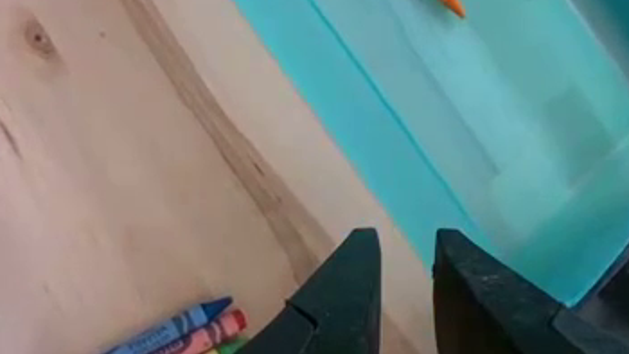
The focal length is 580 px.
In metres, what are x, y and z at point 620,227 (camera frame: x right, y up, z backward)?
(0.126, -0.021, -0.230)

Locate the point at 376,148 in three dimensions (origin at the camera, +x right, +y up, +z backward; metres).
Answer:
(0.025, 0.012, -0.230)

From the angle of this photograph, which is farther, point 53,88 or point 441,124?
point 441,124

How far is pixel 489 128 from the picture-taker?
0.939 feet

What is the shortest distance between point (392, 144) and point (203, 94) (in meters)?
0.09

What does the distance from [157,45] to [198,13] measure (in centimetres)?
2.4

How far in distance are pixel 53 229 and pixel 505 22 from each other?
23.7cm

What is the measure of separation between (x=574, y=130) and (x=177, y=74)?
0.665 feet

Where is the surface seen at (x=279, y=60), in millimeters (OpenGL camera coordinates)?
(-15, 53, -263)

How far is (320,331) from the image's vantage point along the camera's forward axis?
0.223 feet

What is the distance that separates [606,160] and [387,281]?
0.14m

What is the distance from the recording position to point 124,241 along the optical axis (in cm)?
23.1

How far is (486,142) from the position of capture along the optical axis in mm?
284

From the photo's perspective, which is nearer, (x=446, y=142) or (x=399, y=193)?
(x=399, y=193)

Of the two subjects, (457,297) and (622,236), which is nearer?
(457,297)

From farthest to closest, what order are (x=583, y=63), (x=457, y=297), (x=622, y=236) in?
(x=583, y=63)
(x=622, y=236)
(x=457, y=297)

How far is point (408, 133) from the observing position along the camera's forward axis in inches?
7.85

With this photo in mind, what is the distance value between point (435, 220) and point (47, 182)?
148mm

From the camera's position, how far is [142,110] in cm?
24.4

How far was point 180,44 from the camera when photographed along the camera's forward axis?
0.833 ft

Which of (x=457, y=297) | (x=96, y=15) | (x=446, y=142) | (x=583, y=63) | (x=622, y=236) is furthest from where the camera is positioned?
(x=583, y=63)

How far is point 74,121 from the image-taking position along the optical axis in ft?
0.77

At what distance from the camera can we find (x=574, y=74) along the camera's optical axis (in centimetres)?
30.8
